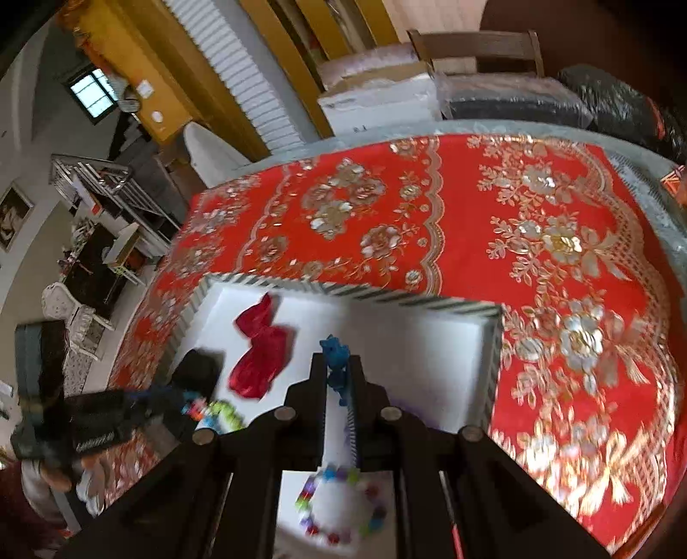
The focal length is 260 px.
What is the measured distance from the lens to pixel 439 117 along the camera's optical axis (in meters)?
0.416

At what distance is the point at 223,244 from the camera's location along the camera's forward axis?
16.13 inches

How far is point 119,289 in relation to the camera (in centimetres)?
258.1

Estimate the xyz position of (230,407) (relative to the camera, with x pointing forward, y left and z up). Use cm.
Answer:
(23.3, 10.1, -11.4)

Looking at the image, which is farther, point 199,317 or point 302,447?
point 199,317

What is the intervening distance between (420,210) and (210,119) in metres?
1.074

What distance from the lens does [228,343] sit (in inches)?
11.02

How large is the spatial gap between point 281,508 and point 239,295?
243mm

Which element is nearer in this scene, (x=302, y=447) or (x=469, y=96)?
(x=302, y=447)

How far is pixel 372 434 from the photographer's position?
0.074 m

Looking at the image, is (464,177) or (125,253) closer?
(464,177)

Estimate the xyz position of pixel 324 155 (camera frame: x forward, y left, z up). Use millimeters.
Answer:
(416, 13, 244)

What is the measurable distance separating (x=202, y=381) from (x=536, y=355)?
0.310m

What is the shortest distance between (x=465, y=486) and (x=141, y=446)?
0.406m

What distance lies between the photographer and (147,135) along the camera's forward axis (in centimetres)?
241.5

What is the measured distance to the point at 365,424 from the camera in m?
0.078

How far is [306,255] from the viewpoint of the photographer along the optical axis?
1.012 ft

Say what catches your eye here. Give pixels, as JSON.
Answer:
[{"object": "blue bead bracelet", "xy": [336, 357]}]
